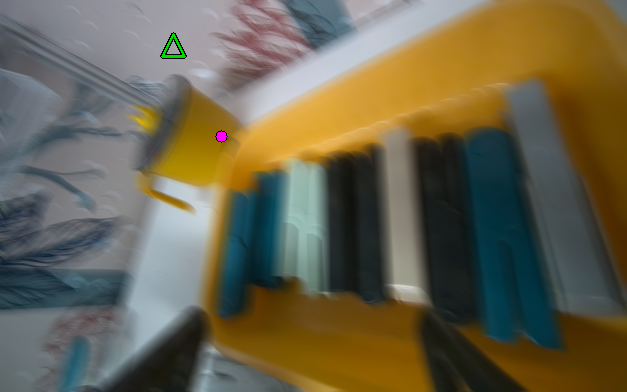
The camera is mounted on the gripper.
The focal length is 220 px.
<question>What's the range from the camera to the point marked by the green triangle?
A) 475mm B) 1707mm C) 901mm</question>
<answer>A) 475mm</answer>
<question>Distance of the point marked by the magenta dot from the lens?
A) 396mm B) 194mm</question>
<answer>A) 396mm</answer>
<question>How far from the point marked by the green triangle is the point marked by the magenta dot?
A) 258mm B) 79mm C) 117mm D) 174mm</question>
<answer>A) 258mm</answer>
